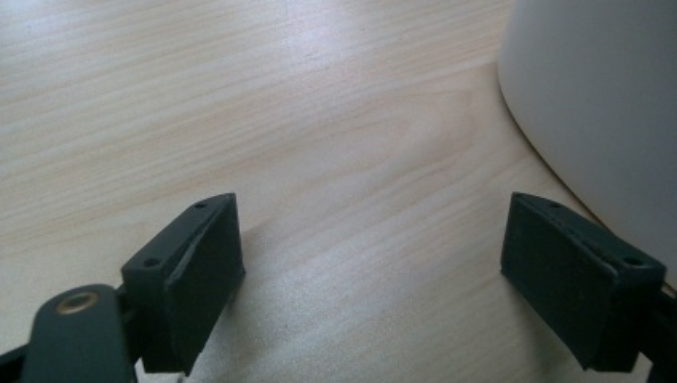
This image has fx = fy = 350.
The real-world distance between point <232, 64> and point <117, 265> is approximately 9.2 cm.
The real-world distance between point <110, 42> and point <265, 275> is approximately 13.2 cm.
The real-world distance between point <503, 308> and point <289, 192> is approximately 7.9 cm.
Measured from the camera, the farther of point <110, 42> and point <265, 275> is point <110, 42>.
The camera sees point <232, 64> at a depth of 15.0 cm.
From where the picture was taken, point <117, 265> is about 11.1 cm away.
